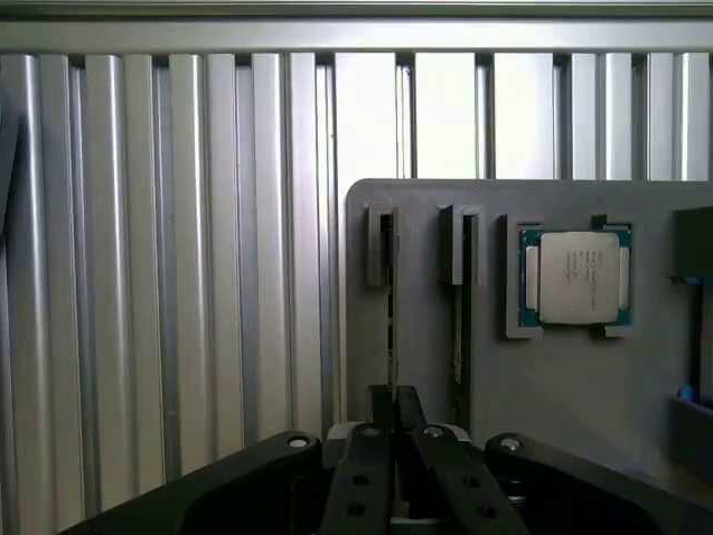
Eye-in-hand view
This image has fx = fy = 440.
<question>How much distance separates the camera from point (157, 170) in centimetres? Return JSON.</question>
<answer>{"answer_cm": 21.7}</answer>
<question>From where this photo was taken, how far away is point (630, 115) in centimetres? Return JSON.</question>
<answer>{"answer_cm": 22.5}</answer>
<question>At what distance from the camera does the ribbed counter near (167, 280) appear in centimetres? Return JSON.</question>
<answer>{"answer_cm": 21.9}</answer>
